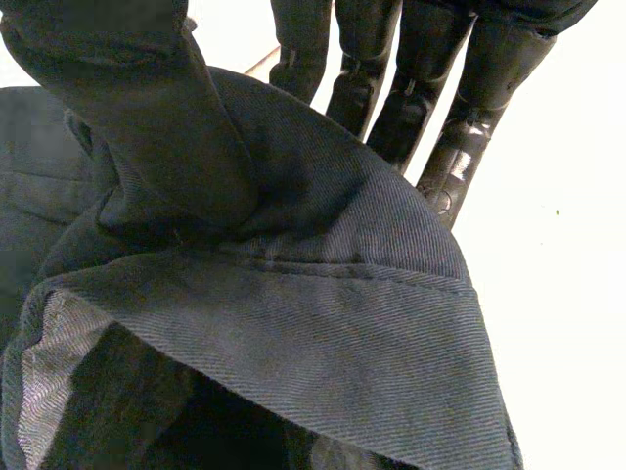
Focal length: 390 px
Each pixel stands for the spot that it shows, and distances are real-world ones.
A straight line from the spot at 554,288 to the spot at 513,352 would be 12.0 centimeters long.
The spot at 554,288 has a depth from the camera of 60.5 centimeters.
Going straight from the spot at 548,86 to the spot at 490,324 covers 41.6 centimeters.
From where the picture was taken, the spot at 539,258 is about 62.0 centimeters away.
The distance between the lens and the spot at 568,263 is 60.0 centimeters.
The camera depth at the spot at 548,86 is 65.1 centimeters.
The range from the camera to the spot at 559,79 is 64.4 centimeters.
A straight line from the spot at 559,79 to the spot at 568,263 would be 31.0 centimeters long.
